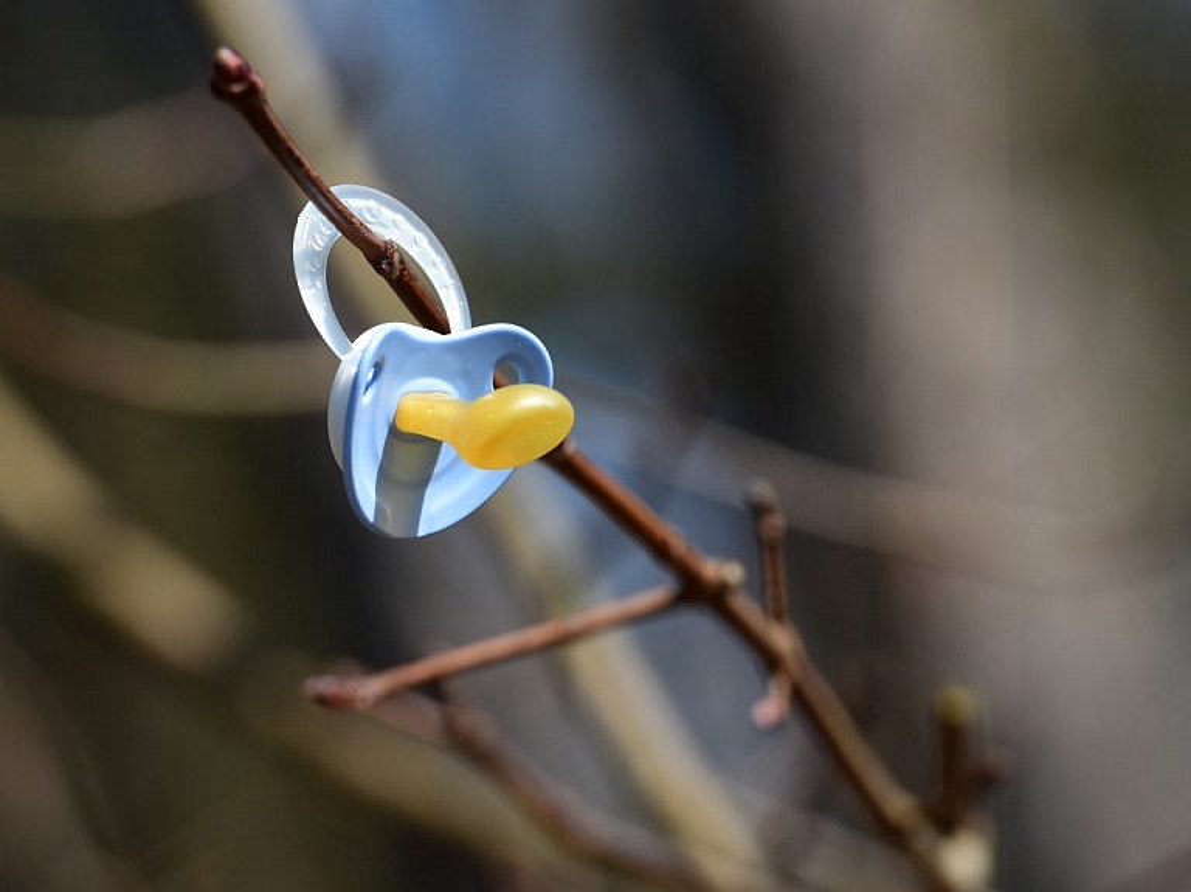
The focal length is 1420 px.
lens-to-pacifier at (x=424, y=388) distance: 245 mm
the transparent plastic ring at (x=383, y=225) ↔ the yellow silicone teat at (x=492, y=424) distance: 51 mm
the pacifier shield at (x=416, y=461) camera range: 252 mm
